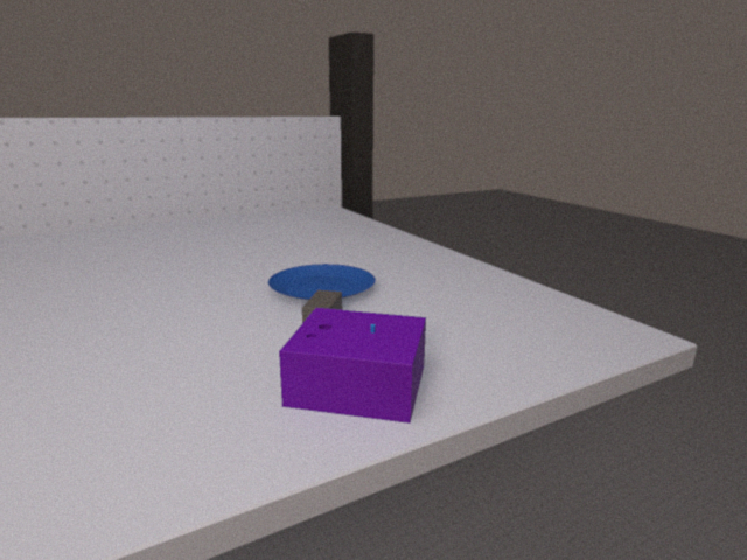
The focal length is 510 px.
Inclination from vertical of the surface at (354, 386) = 0°
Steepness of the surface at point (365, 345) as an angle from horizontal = 0°
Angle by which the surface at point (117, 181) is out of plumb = 0°
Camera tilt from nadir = 71°
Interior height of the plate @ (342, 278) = 1.1 centimeters
